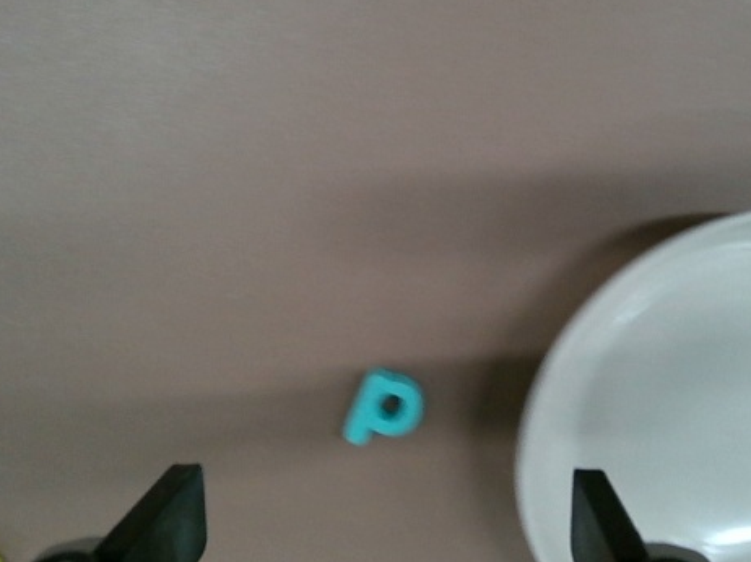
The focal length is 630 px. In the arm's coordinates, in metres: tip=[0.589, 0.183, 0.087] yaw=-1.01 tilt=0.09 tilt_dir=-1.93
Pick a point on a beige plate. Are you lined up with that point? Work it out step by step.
Beige plate: pixel (677, 398)
Spot straight below the gripper: (393, 360)
Error right in the picture ~ 0.117 m
Error up in the picture ~ -0.019 m
Picture right, in the arm's axes = (cos(yaw), sin(yaw)) = (cos(-1.01), sin(-1.01)) = (0.532, -0.847)
Picture up, in the arm's axes = (-sin(yaw), cos(yaw)) = (0.847, 0.532)
Move = error right * picture right + error up * picture up = 0.117 * (0.532, -0.847) + (-0.019) * (0.847, 0.532) = (0.046, -0.109) m
Target = tip + move = (0.589, 0.183) + (0.046, -0.109) = (0.635, 0.074) m
Distance to move = sqrt(0.046**2 + (-0.109)**2) = 0.118 m
Lined up (within 0.02 m)? 0.118 >= 0.02, so no
